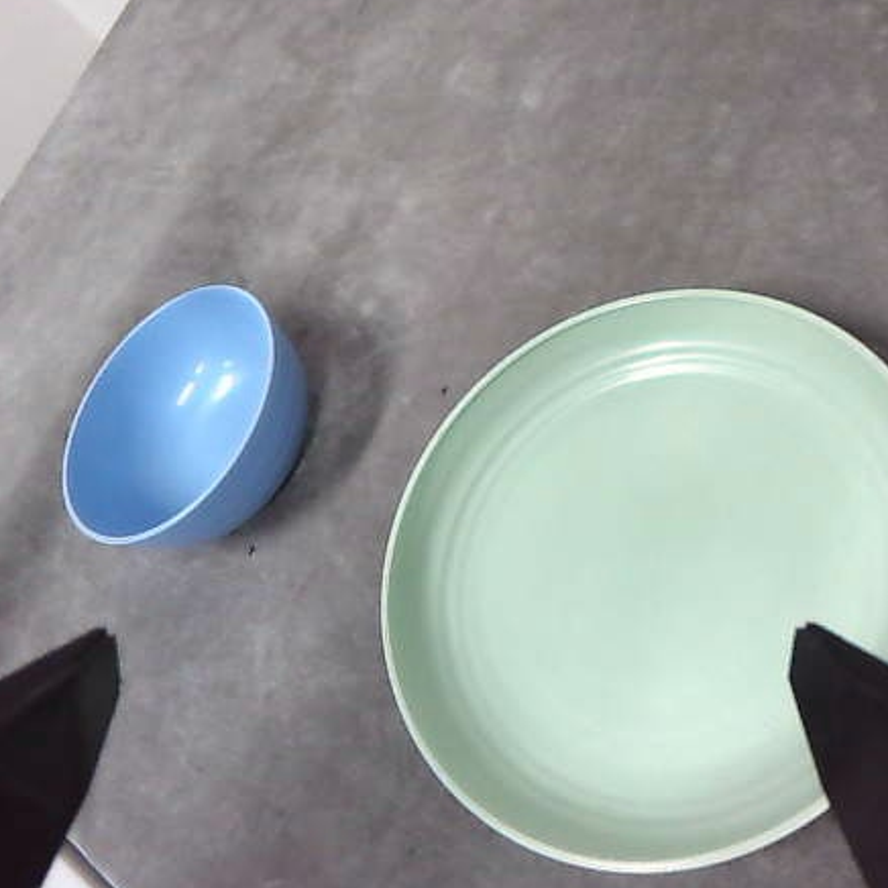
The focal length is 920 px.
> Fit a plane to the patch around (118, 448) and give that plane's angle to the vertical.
around 24°
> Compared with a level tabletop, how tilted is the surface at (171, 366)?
around 59°
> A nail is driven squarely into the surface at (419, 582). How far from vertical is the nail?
around 63°
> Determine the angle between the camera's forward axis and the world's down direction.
around 42°
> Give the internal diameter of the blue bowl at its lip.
around 5 in
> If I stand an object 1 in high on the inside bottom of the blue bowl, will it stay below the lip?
yes
